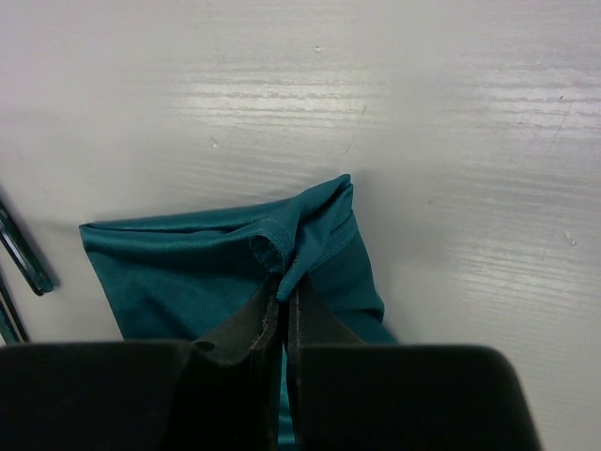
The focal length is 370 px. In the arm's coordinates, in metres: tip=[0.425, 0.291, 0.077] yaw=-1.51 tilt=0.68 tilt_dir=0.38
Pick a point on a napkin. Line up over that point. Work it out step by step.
Napkin: pixel (178, 268)
Spot straight below the gripper: (314, 244)
Gap right in the image: about -0.072 m
Gap up in the image: about -0.014 m
Image right, in the arm's axes = (cos(yaw), sin(yaw)) = (cos(-1.51), sin(-1.51)) = (0.061, -0.998)
Image up, in the arm's axes = (-sin(yaw), cos(yaw)) = (0.998, 0.061)
Move = gap right * image right + gap up * image up = -0.072 * (0.061, -0.998) + (-0.014) * (0.998, 0.061) = (-0.018, 0.071) m
Target = tip + move = (0.425, 0.291) + (-0.018, 0.071) = (0.407, 0.362) m
Distance to move = sqrt((-0.018)^2 + 0.071^2) = 0.073 m
Lined up already (within 0.02 m)? 0.073 >= 0.02, so no
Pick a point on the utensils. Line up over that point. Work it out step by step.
Utensils: pixel (23, 254)
Spot straight below the gripper: (314, 244)
Gap right in the image: about -0.188 m
Gap up in the image: about -0.015 m
Image right, in the arm's axes = (cos(yaw), sin(yaw)) = (cos(-1.51), sin(-1.51)) = (0.061, -0.998)
Image up, in the arm's axes = (-sin(yaw), cos(yaw)) = (0.998, 0.061)
Move = gap right * image right + gap up * image up = -0.188 * (0.061, -0.998) + (-0.015) * (0.998, 0.061) = (-0.026, 0.187) m
Target = tip + move = (0.425, 0.291) + (-0.026, 0.187) = (0.399, 0.478) m
Distance to move = sqrt((-0.026)^2 + 0.187^2) = 0.189 m
Lined up already (within 0.02 m)? 0.189 >= 0.02, so no
